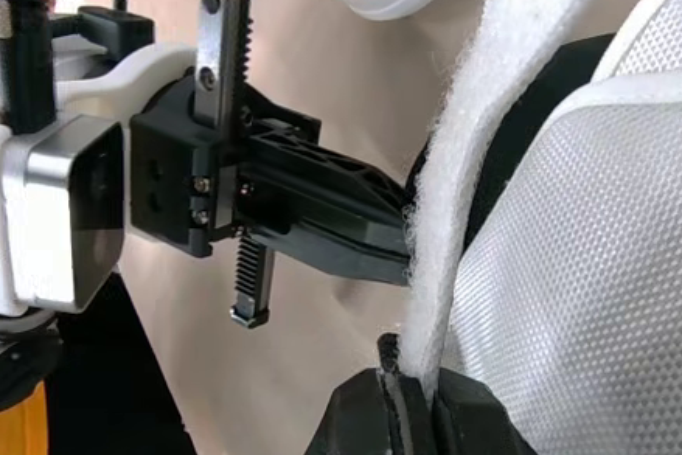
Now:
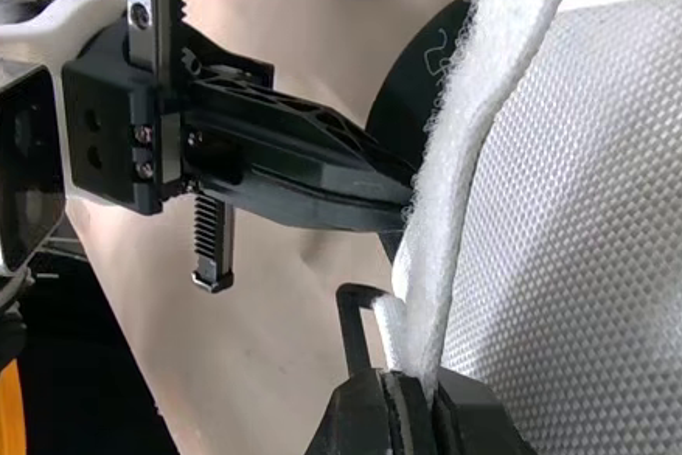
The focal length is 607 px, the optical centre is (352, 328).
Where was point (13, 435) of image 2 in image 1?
[37, 443]
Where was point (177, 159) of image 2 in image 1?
[230, 207]
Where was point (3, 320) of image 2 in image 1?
[43, 336]
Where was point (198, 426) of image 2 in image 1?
[224, 447]
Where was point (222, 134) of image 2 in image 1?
[274, 187]
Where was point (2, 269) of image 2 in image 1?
[71, 306]
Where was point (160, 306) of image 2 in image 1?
[192, 329]
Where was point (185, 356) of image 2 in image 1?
[214, 379]
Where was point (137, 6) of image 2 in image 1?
[205, 70]
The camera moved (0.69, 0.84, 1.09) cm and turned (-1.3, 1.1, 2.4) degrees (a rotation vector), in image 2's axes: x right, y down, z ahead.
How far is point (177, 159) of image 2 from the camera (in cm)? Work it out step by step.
In image 1: (230, 207)
Lens distortion: small
Corrected for the turn = (230, 207) rotated by (1.3, -1.1, -2.4) degrees = (212, 198)
Shift in y = 198 - 159 = 39 px
Pixels from centre = 198 - 328 = -130 px
Depth = (focal length · move down - pixels from centre · move ahead) / shift = (607 · 0.84 - (-130) · 1.09) / 39 = (509.88 - (-141.7)) / 39 = 651.58 / 39 = 16.7 cm
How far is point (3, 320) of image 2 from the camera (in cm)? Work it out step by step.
In image 1: (43, 336)
Lens distortion: small
Corrected for the turn = (43, 336) rotated by (1.3, -1.1, -2.4) degrees = (29, 336)
Shift in x = 29 - 3 = 26 px
Pixels from centre = 29 - 352 = -323 px
Depth = (focal length · move right - pixels from centre · move ahead) / shift = (607 · 0.69 - (-323) · 1.09) / 26 = (418.83 - (-352.07)) / 26 = 770.9 / 26 = 29.6 cm
